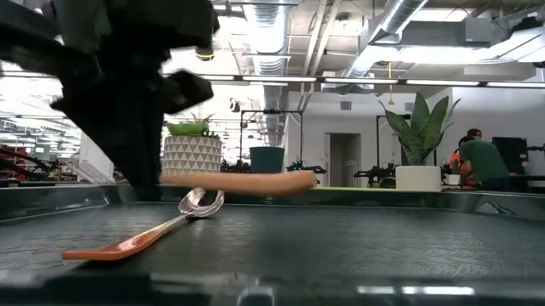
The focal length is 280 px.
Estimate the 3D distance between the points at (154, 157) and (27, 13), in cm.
10.7
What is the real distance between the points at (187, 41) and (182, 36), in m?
0.010
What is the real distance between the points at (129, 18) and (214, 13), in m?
0.063
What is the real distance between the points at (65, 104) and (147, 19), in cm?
7.9
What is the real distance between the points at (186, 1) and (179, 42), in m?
0.038
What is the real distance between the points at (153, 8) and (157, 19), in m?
0.008
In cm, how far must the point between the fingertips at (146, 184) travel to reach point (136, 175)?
1.0
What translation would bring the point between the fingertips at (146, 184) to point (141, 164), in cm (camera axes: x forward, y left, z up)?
-0.9, 0.0, 1.5
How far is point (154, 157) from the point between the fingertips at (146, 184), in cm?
2.0
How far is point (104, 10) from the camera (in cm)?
17.4
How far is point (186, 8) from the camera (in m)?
0.173
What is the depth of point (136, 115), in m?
0.195
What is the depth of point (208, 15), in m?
0.197
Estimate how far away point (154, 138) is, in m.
0.210
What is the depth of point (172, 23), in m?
0.167
